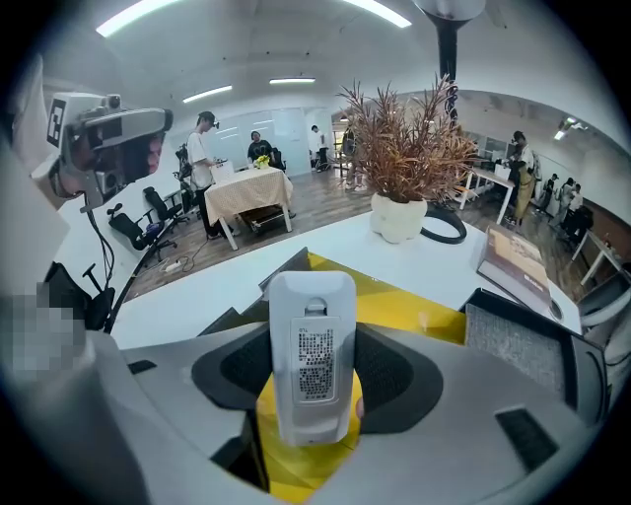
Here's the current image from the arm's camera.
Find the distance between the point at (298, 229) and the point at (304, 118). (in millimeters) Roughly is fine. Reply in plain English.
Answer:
The estimated distance from the point at (304, 118) to the point at (298, 229) is 4922 millimeters.
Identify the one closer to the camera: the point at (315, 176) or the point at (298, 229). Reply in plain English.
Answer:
Of the point at (315, 176) and the point at (298, 229), the camera is closer to the point at (298, 229).
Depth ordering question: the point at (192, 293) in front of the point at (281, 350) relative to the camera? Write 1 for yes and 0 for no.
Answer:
0
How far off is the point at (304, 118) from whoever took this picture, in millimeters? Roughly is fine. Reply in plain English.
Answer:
The distance from the camera to the point at (304, 118) is 4210 millimeters.
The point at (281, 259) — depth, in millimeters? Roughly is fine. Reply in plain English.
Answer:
From the lens, the point at (281, 259) is about 276 millimeters away.
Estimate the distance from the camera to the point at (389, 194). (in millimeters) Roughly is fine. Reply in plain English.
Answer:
The depth of the point at (389, 194) is 233 millimeters.
